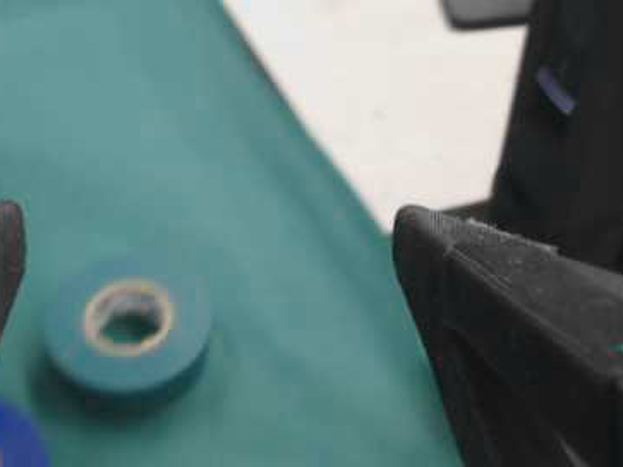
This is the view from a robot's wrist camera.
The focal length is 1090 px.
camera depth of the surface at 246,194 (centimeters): 54.7
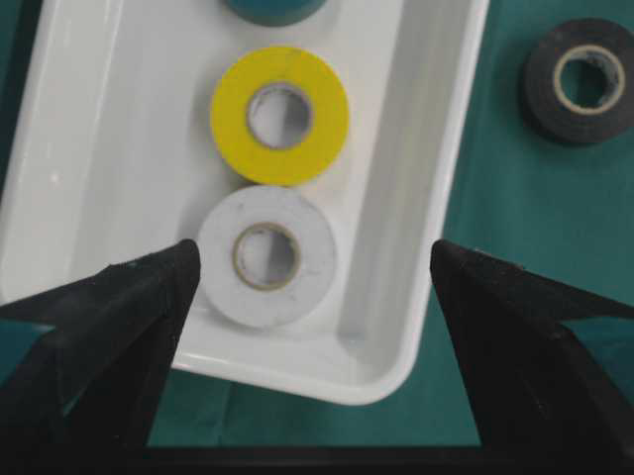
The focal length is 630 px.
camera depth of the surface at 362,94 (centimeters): 35.8
